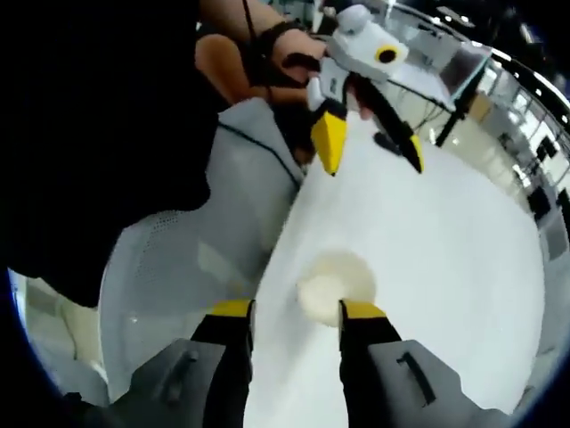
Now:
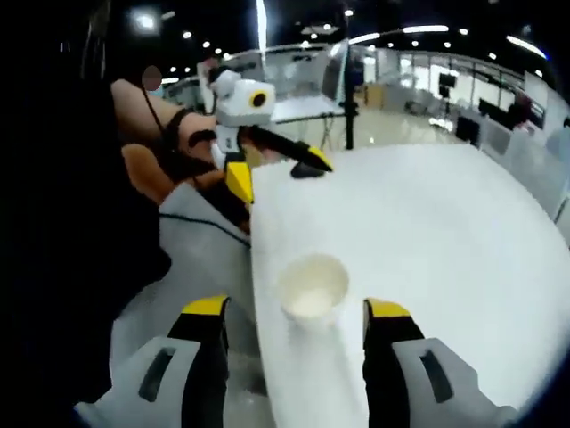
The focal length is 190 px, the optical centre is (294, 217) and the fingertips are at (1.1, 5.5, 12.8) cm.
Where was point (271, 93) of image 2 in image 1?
[403, 56]
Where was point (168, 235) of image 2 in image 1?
[219, 149]
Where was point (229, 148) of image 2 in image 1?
[332, 92]
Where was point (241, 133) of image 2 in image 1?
[350, 79]
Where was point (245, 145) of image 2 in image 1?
[348, 94]
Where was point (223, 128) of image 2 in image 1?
[331, 64]
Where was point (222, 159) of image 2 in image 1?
[318, 101]
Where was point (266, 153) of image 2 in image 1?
[364, 110]
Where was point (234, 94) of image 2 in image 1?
[361, 36]
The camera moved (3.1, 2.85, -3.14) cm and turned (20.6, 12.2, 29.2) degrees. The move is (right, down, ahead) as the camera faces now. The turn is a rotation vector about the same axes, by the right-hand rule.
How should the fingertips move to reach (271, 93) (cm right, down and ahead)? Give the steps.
Same point in image 1: (403, 56)
Lens distortion: too large to triangulate
Depth by eye ≈ 21.8 cm
Right of the camera ≈ -3.2 cm
Down from the camera ≈ -17.0 cm
From the fingertips = (right, down, depth) - fingertips = (-3.2, -17.0, 21.8) - (1.1, 5.5, 12.8) = (-4.3, -22.5, 9.0) cm
Between the fingers? no
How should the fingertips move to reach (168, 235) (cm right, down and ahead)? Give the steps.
Same point in image 1: (219, 149)
Lens distortion: too large to triangulate
Depth by eye ≈ 22.1 cm
Right of the camera ≈ -17.6 cm
Down from the camera ≈ 2.6 cm
From the fingertips = (right, down, depth) - fingertips = (-17.6, 2.6, 22.1) - (1.1, 5.5, 12.8) = (-18.7, -2.9, 9.3) cm
Between the fingers? no
